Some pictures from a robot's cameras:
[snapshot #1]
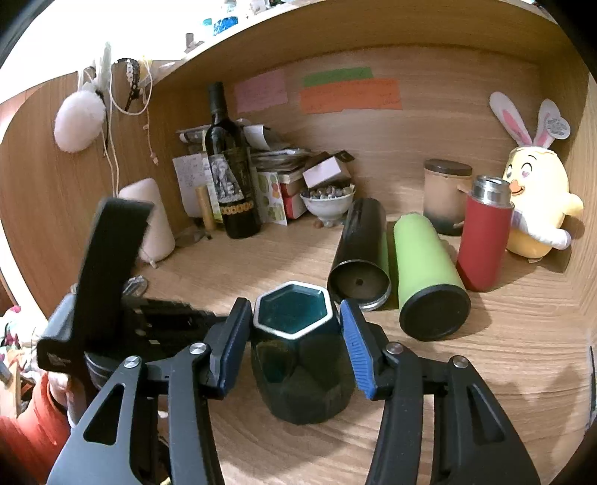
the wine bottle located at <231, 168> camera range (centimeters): 36.3
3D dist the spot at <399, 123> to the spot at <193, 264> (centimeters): 45.5
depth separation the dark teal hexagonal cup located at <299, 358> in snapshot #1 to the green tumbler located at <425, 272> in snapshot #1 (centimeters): 6.7
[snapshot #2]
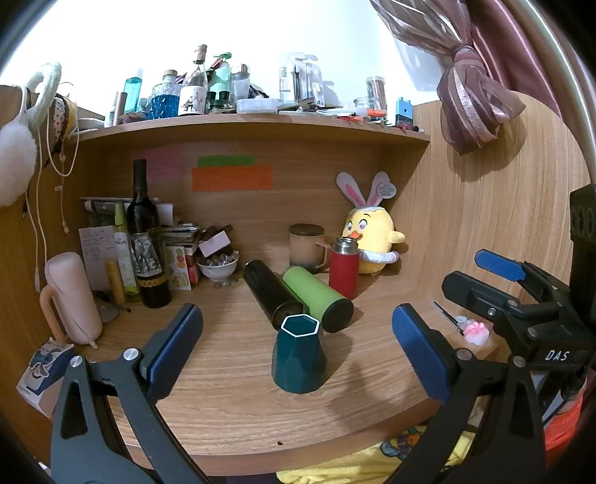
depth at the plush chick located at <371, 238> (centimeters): 53.4
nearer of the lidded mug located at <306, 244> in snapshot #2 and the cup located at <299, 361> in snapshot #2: cup
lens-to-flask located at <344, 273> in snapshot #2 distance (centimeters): 44.5
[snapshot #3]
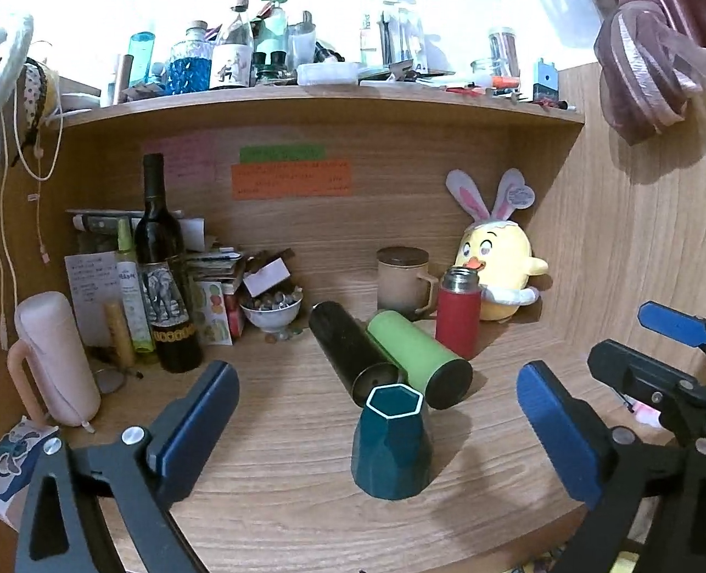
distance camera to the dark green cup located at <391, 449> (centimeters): 23.6
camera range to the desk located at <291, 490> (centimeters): 26.0
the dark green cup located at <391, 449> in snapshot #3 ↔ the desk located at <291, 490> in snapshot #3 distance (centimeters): 10.6
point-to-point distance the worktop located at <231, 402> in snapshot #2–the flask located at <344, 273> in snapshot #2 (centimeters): 31.3
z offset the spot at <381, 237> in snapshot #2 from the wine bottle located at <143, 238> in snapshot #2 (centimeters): 17.9
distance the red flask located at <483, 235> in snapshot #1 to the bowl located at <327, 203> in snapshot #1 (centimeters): 27.2
